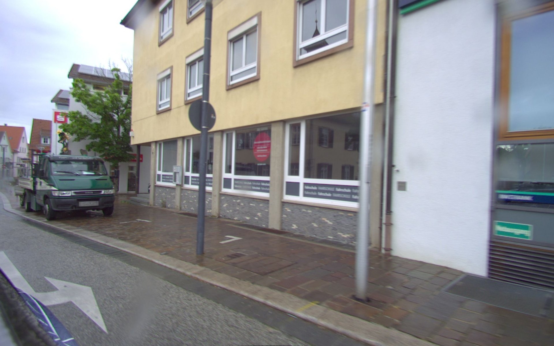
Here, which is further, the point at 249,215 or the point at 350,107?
the point at 249,215

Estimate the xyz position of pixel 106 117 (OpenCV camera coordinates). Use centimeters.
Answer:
(-1214, -388, 2105)

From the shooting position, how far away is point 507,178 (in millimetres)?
4196

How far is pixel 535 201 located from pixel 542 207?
0.69 ft

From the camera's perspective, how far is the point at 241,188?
9182mm

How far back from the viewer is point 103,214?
10.8 meters

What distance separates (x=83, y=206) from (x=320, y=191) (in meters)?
7.89

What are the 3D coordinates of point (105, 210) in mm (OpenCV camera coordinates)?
(-6282, 1386, 10792)

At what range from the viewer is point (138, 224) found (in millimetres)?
25387

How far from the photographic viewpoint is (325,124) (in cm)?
916

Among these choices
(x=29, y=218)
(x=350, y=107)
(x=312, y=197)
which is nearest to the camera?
(x=350, y=107)

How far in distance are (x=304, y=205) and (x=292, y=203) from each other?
0.38m

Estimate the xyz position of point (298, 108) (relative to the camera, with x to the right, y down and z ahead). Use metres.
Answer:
(0.65, -1.55, 7.22)

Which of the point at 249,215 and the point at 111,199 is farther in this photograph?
the point at 111,199

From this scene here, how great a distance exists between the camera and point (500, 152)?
13.3 ft

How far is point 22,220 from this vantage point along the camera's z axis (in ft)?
33.0

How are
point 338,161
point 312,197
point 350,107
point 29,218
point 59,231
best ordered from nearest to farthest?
1. point 350,107
2. point 312,197
3. point 59,231
4. point 29,218
5. point 338,161

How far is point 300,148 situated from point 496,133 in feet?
13.6

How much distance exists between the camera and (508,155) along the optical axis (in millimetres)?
4220

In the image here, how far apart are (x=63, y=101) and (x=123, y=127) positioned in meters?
15.4

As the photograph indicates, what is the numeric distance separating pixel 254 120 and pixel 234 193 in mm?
2466

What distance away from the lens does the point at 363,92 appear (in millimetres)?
3299
